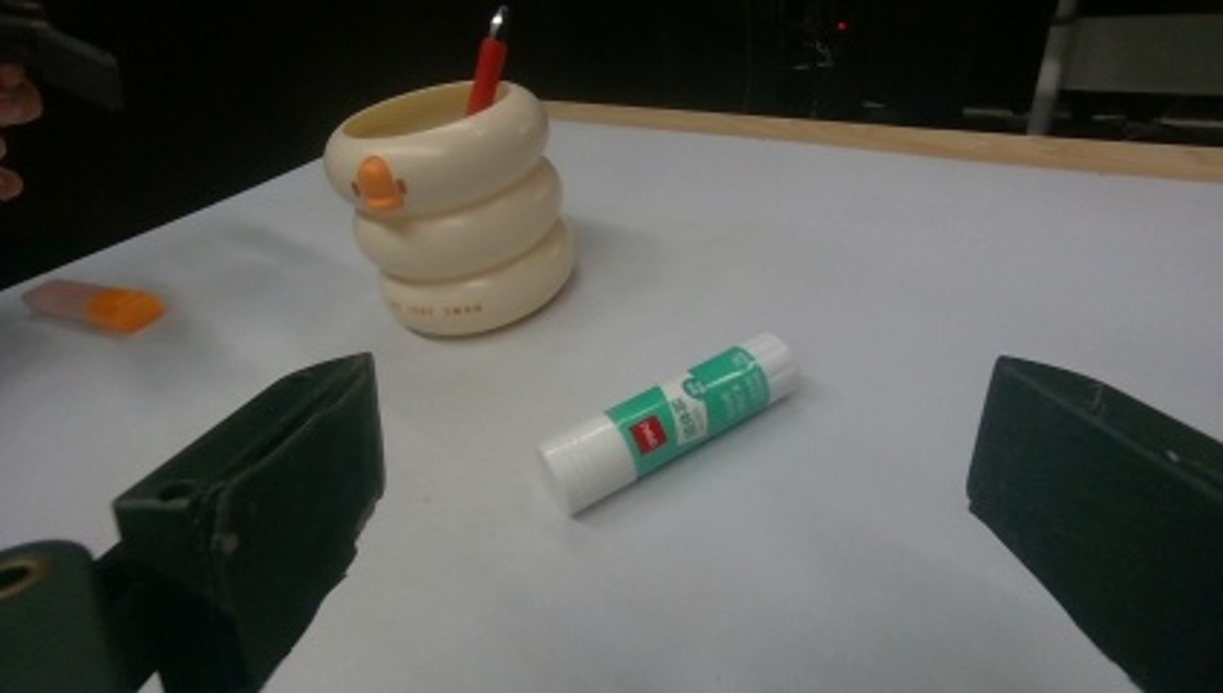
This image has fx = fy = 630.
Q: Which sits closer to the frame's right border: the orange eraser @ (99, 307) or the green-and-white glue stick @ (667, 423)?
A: The green-and-white glue stick.
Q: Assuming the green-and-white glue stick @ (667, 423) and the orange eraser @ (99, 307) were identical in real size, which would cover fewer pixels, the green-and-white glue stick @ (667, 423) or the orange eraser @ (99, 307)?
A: The orange eraser.
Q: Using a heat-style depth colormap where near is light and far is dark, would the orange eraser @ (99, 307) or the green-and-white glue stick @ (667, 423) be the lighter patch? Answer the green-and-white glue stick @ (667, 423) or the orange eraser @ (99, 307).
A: The green-and-white glue stick.
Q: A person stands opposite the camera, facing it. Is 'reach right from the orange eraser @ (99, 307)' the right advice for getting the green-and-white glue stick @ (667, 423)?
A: No.
